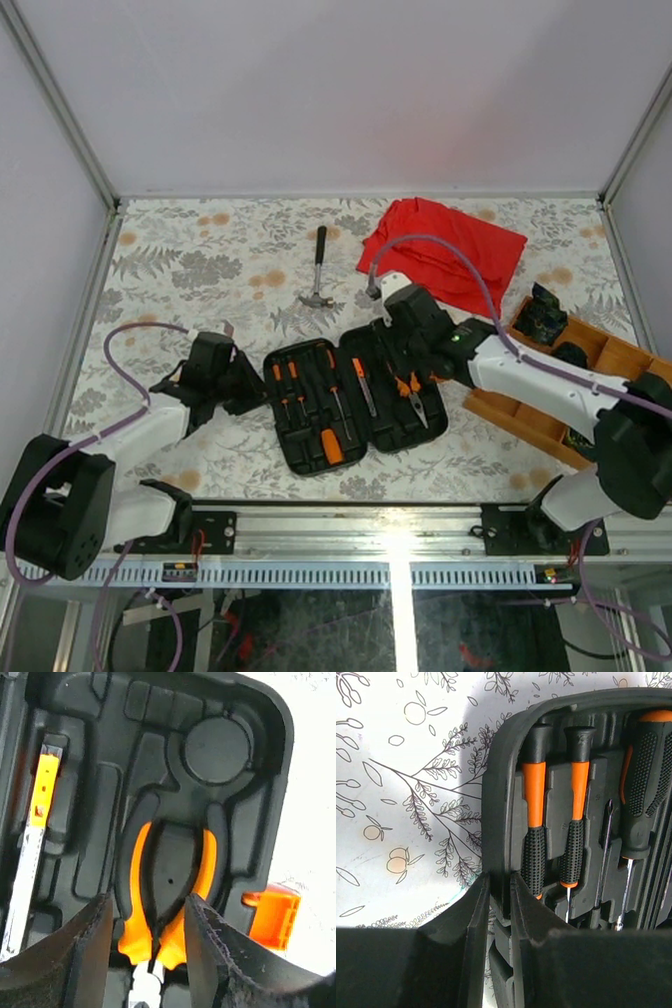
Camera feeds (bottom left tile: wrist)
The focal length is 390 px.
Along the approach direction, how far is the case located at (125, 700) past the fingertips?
around 13 centimeters
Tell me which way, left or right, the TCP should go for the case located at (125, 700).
left
